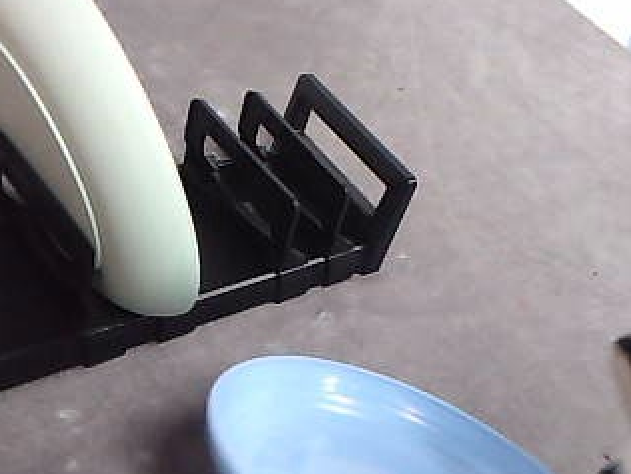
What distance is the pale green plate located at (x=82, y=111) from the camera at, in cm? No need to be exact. ~38 cm.
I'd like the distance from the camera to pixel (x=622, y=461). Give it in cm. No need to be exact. ~28 cm.
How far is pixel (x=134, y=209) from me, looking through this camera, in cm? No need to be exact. ~40 cm.
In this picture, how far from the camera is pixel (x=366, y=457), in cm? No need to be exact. ~45 cm.
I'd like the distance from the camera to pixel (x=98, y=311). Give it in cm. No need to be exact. ~48 cm.
